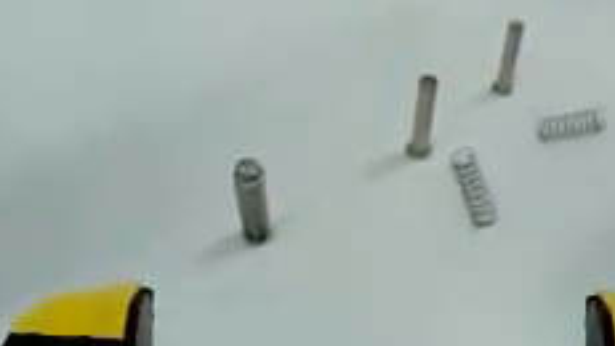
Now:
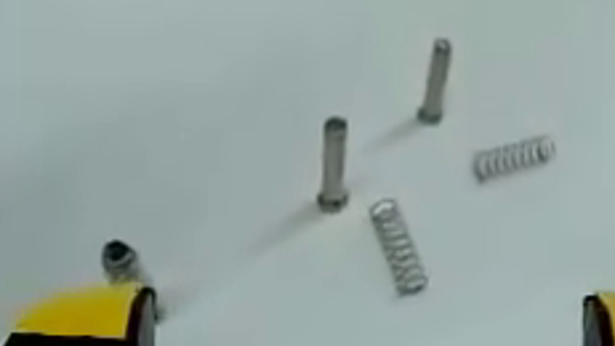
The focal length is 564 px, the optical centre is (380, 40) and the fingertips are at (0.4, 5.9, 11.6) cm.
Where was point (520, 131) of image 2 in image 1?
[580, 104]
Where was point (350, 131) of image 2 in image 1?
[439, 90]
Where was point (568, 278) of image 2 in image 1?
out of view
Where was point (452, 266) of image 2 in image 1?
[521, 210]
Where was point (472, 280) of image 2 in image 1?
[537, 224]
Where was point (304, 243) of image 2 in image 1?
[393, 183]
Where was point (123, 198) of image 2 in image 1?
[236, 140]
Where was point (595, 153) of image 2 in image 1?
out of view
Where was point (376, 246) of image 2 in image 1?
[455, 188]
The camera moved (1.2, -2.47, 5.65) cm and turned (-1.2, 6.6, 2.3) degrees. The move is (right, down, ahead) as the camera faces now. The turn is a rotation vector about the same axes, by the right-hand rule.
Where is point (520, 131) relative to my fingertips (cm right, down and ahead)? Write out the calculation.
Match in image 1: (580, 104)
Lens distortion: small
Without the rotation = (580, 104) rotated by (1.2, -6.6, -2.3) degrees = (511, 84)
Shift in y = 84 - 131 = -47 px
Pixels from centre = 84 - 40 = 44 px
Depth = (focal length · move down - pixels from centre · move ahead) / shift = (564 · (-2.47) - 44 · 5.65) / (-47) = (-1393.08 - 248.6) / (-47) = -1641.68 / (-47) = 34.9 cm
Right of the camera ≈ 8.9 cm
Down from the camera ≈ 5.8 cm
From the fingertips = (right, down, depth) - fingertips = (8.9, 5.8, 34.9) - (0.4, 5.9, 11.6) = (8.5, -0.1, 23.3) cm
Between the fingers? no
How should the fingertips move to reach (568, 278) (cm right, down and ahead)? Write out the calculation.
Match in image 1: out of view, so can't triangulate
Depth by eye ≈ 26.3 cm
Right of the camera ≈ 9.7 cm
Down from the camera ≈ 12.4 cm
From the fingertips = (right, down, depth) - fingertips = (9.7, 12.4, 26.3) - (0.4, 5.9, 11.6) = (9.3, 6.5, 14.7) cm
Between the fingers? no
